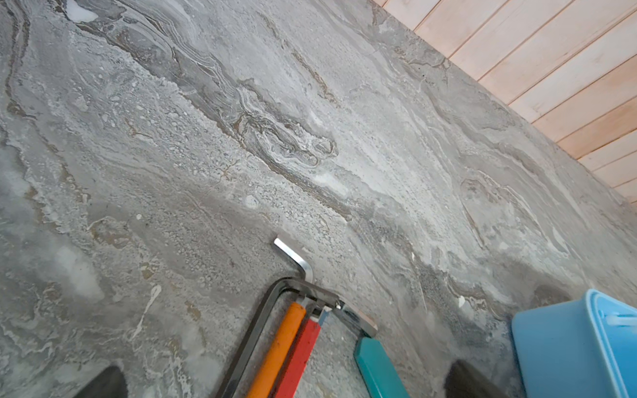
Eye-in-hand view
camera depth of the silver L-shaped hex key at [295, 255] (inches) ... 9.2
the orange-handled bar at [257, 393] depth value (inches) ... 7.2
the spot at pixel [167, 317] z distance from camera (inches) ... 7.1
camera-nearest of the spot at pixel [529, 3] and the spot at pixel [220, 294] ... spot at pixel [220, 294]
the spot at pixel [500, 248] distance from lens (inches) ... 15.6
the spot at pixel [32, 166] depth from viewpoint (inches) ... 6.7
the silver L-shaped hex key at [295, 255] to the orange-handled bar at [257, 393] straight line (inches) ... 3.3
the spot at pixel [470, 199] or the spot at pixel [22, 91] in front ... spot at pixel [22, 91]
